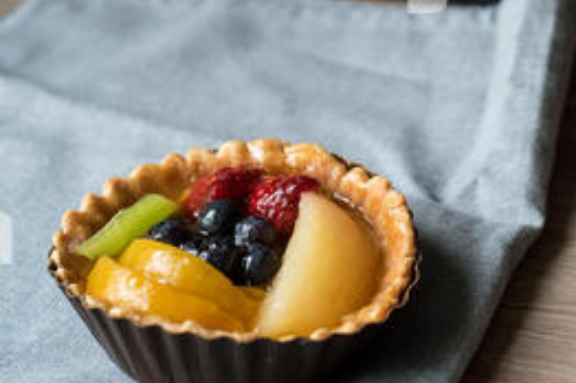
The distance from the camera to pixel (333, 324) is 0.52 m.
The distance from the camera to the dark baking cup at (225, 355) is 0.51 m.
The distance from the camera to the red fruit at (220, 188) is 0.56 m.
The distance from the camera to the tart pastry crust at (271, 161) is 0.60 m.
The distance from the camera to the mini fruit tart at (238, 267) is 0.53 m.
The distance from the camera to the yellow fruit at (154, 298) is 0.52 m.
